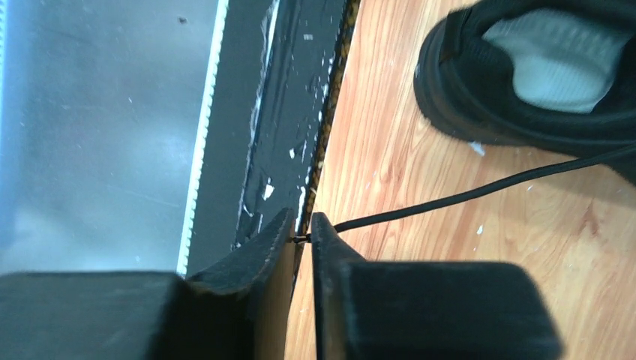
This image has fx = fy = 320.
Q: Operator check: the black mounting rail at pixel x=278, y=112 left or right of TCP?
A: Left, I think.
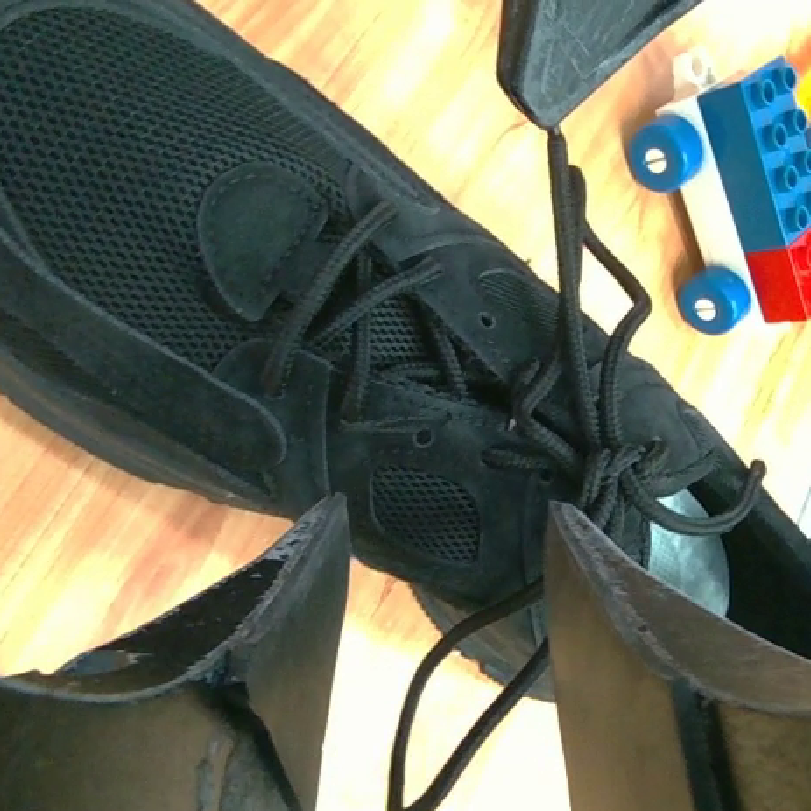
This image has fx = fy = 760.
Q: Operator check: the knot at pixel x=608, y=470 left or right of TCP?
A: Right, I think.
